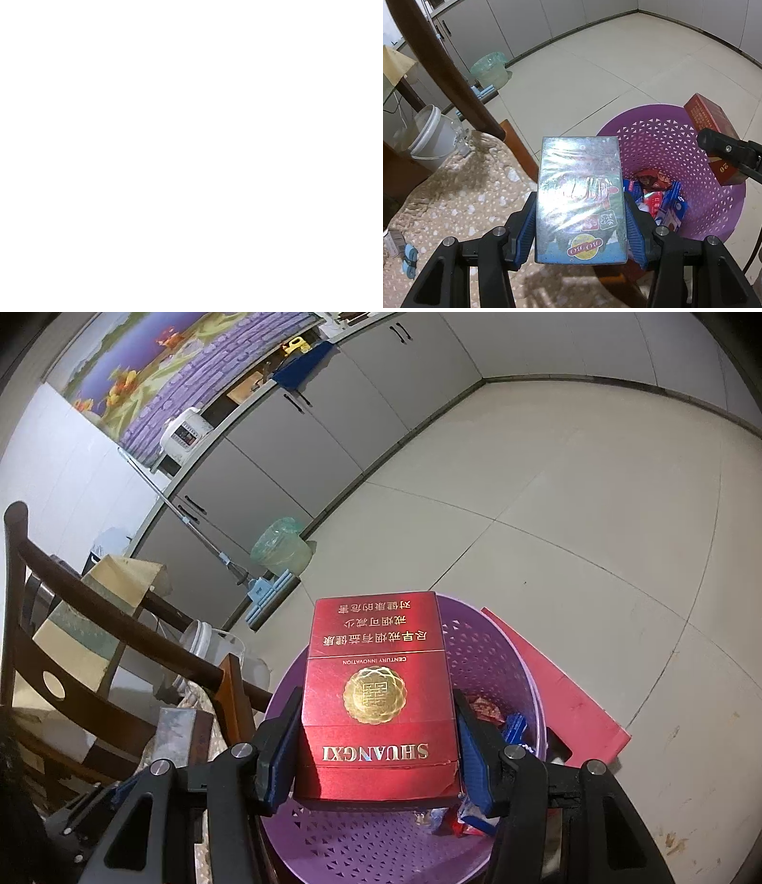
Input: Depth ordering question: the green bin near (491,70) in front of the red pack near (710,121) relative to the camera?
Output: No
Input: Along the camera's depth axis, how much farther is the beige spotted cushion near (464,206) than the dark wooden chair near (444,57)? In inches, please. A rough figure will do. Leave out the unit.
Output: 3
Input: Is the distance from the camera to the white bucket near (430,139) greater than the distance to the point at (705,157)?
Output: Yes
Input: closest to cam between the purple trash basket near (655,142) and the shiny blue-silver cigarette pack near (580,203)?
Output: shiny blue-silver cigarette pack
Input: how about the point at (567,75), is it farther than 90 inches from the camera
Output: No
